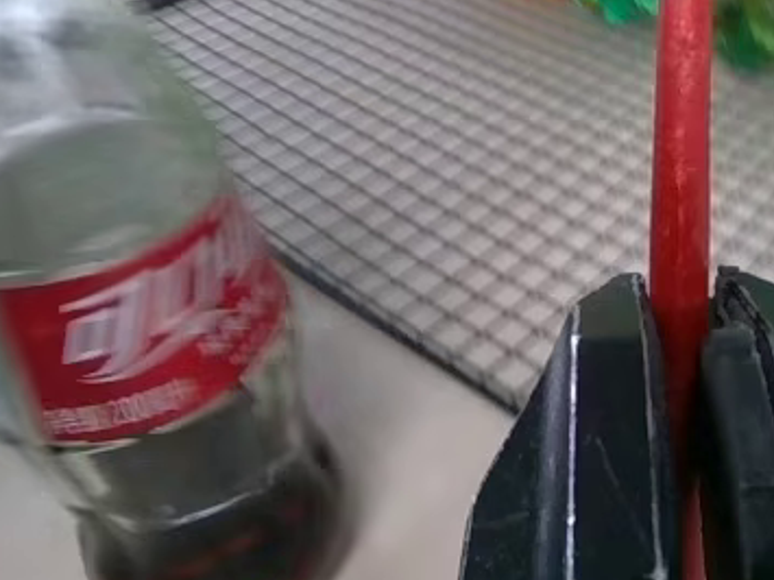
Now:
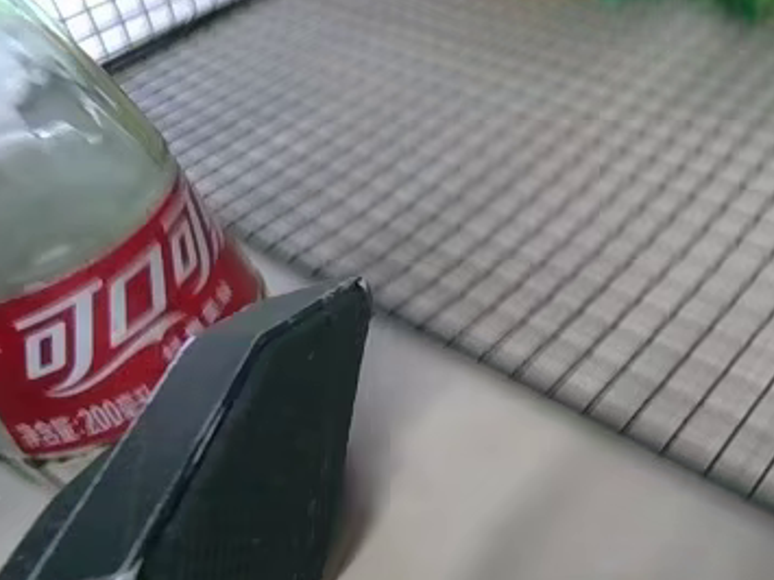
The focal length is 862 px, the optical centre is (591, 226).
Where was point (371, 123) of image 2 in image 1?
[367, 122]
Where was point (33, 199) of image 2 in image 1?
[99, 181]
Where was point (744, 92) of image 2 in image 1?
[740, 145]
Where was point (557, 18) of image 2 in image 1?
[560, 43]
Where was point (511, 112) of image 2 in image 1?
[510, 131]
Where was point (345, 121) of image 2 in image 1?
[340, 116]
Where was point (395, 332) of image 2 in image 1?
[383, 341]
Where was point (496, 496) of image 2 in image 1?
hidden
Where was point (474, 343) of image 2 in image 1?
[463, 362]
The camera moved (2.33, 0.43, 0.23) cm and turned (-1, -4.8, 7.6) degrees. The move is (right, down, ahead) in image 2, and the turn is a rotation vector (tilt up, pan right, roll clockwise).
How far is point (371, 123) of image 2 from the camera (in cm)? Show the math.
Same point in image 1: (367, 122)
Lens distortion: small
Corrected for the turn = (367, 122) rotated by (1, 4.8, -7.6) degrees = (430, 134)
Shift in x = 430 - 371 = 59 px
Pixels from centre = 430 - 591 = -161 px
Depth = (focal length * move right - pixels from centre * move ahead) / shift = (862 * 2.33 - (-161) * 0.23) / 59 = (2008.46 - (-37.03)) / 59 = 2045.49 / 59 = 34.7 cm
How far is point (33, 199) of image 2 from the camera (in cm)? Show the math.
Same point in image 1: (99, 181)
Lens distortion: too large to triangulate
Depth by eye ≈ 13.4 cm
